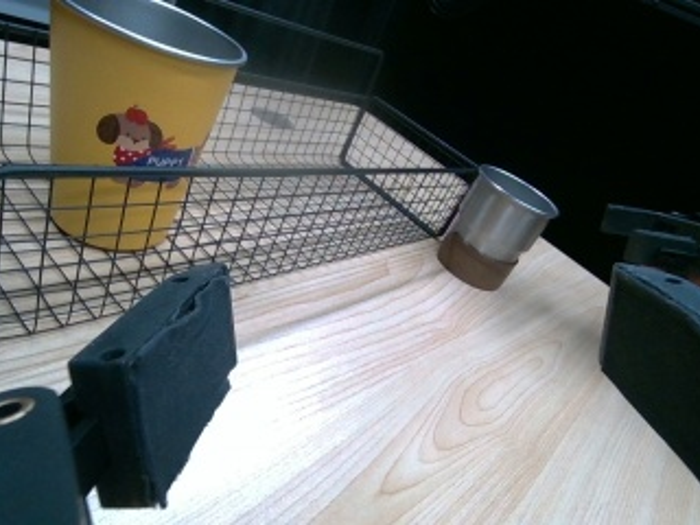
- the steel cup seen at (495,228) est. width (centimeters): 7
- distance from camera to the steel cup seen at (495,228) (centimeters): 38
